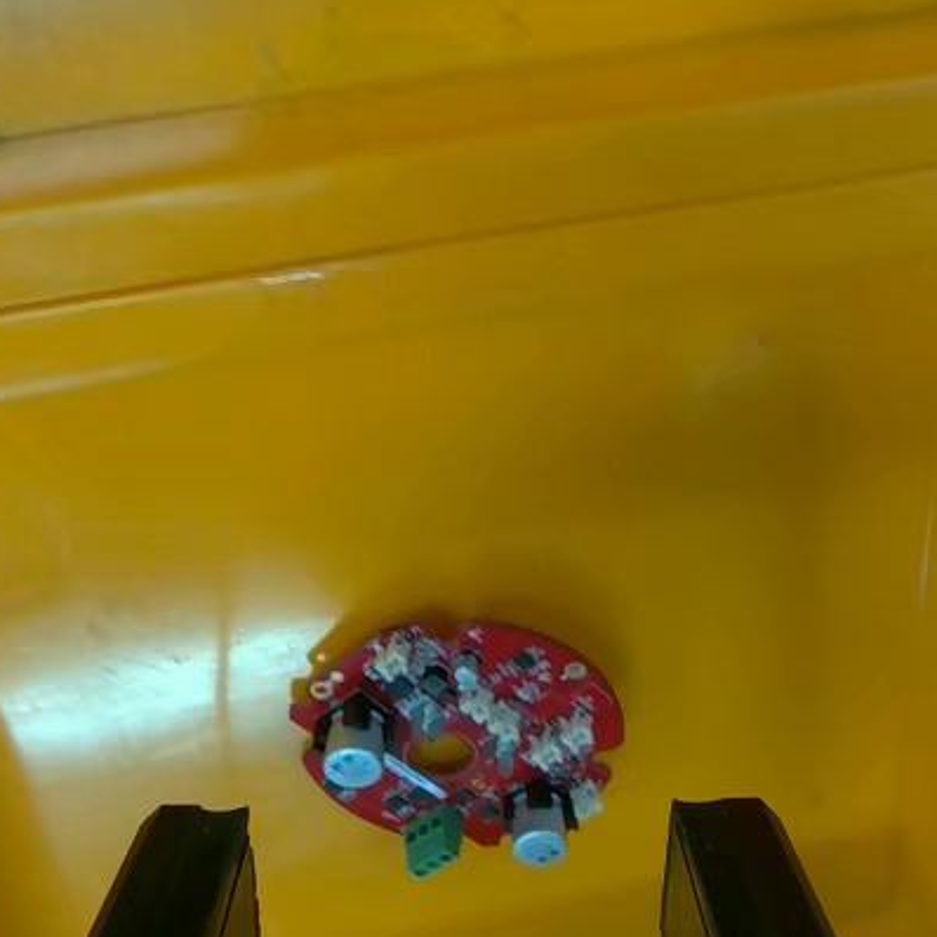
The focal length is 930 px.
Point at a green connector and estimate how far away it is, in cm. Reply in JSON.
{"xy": [429, 841], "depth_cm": 27.1}
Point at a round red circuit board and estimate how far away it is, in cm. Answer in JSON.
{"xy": [504, 712], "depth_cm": 25.3}
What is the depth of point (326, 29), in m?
0.194
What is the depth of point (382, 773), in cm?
26.9
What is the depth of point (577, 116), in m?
0.151
